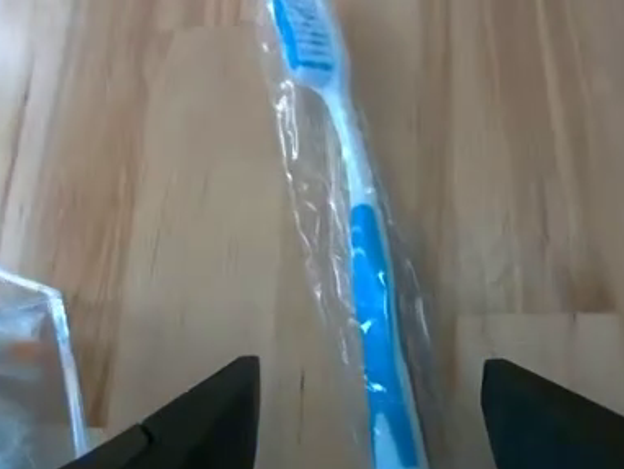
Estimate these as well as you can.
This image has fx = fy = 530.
**Question:** How far to go forward till I'm level with the blue toothbrush (centimeters)? Answer in JSON.
**Answer:** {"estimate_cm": 3.8}

**Question:** Sideways distance, fingertips to the blue toothbrush (centimeters)? Answer in JSON. Count left as positive.
**Answer:** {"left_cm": 1.1}

**Question:** Self-check: in my camera frame, up or down to aim at the blue toothbrush? Answer in JSON.
**Answer:** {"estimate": "up"}

